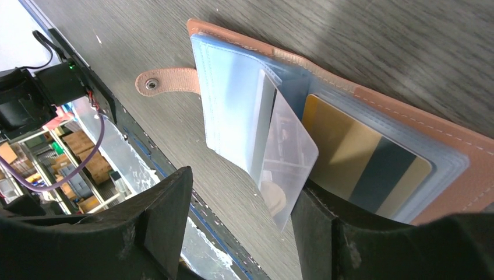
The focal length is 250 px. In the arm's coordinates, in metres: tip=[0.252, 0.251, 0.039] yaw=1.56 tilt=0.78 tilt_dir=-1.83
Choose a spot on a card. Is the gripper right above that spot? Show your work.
Card: pixel (366, 169)
Going straight down, the gripper lands at: (252, 163)
Error right in the picture: about 0.060 m
Error up in the picture: about 0.039 m (measured in the arm's xy plane; from this camera angle, the point appears below the landing spot)
Picture right, in the arm's axes = (cos(yaw), sin(yaw)) = (cos(1.56), sin(1.56)) = (0.011, 1.000)
Picture up, in the arm's axes = (-sin(yaw), cos(yaw)) = (-1.000, 0.011)
Move = error right * picture right + error up * picture up = 0.060 * (0.011, 1.000) + 0.039 * (-1.000, 0.011) = (-0.038, 0.060) m
Target = tip + move = (0.252, 0.251) + (-0.038, 0.060) = (0.214, 0.311) m
Distance to move = sqrt((-0.038)^2 + 0.060^2) = 0.071 m
Lined up (within 0.02 m)? 0.071 >= 0.02, so no
